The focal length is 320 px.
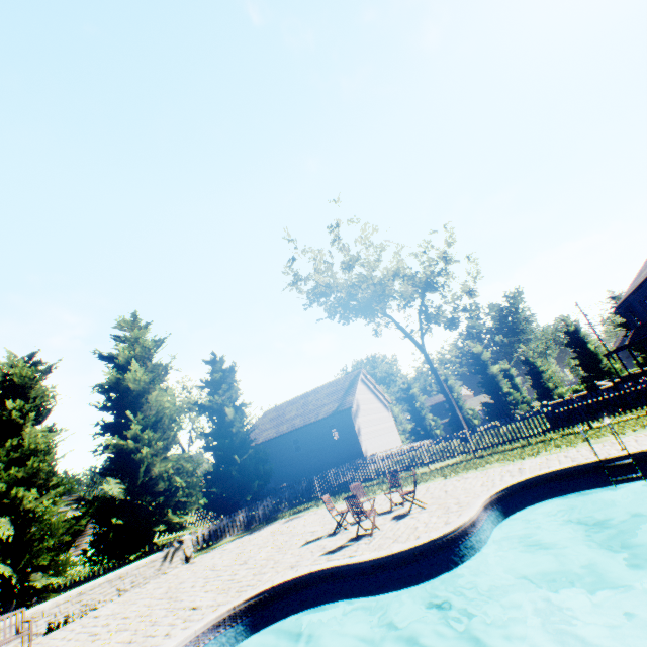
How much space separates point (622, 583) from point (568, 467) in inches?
104

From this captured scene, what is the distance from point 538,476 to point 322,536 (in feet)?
22.9

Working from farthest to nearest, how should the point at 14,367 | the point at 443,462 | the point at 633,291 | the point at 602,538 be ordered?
the point at 633,291
the point at 443,462
the point at 14,367
the point at 602,538

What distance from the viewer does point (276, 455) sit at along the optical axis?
36906 mm

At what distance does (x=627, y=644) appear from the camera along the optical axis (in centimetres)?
618

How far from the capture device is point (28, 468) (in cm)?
1239

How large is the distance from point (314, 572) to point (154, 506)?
11432 millimetres

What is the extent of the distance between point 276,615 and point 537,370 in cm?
4292

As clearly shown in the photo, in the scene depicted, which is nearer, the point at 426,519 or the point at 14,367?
the point at 426,519

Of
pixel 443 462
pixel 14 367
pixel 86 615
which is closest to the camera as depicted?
pixel 86 615

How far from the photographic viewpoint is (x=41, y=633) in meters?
9.80

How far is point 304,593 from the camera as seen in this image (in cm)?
761

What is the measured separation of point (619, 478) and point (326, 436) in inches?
1078

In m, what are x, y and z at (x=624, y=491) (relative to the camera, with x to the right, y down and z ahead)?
(8.12, 4.54, 8.73)

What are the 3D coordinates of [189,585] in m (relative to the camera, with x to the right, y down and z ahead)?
(-4.18, 8.19, 10.09)

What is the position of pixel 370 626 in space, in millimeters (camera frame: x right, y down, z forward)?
(1017, 6552, 7000)

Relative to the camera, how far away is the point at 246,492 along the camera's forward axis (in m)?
21.6

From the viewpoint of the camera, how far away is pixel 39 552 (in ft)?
37.3

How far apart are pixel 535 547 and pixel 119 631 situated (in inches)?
434

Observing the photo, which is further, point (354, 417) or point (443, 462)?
point (354, 417)

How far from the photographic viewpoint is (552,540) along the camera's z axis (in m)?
9.07

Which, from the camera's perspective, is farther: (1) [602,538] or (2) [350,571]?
(1) [602,538]

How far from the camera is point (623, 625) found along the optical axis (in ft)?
21.9
